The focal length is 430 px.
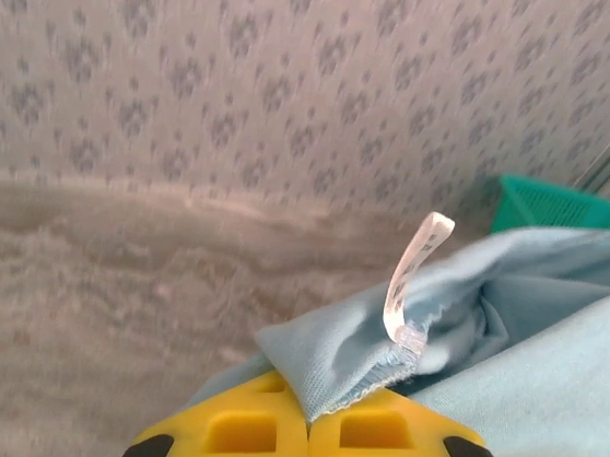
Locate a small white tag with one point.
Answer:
[411,269]

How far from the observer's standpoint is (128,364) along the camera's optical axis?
1.344 feet

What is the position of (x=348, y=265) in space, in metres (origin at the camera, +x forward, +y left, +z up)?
(0.609, -0.061, -0.052)

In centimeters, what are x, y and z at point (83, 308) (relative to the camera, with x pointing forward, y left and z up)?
(43.8, 22.9, -8.3)

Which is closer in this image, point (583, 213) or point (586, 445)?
point (586, 445)

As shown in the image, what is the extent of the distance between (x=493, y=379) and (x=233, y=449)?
0.06 m

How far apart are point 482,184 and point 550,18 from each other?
288 millimetres

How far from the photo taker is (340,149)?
0.65 meters

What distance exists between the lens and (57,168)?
0.56 metres

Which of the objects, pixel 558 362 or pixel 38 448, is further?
pixel 38 448

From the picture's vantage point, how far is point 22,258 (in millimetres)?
459

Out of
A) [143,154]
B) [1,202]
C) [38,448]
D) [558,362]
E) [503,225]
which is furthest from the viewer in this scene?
[503,225]

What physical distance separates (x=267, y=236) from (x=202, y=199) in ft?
0.36

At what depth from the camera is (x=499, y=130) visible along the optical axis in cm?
70.3

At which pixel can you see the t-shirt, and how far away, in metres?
(351,351), 0.079 metres

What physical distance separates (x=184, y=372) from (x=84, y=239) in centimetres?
20.8

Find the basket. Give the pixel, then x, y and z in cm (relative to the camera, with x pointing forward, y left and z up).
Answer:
(548, 203), at (77.4, -44.0, 4.5)

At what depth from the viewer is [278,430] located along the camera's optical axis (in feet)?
0.22

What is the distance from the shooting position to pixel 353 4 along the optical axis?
1.676 feet

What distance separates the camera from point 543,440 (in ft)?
0.33
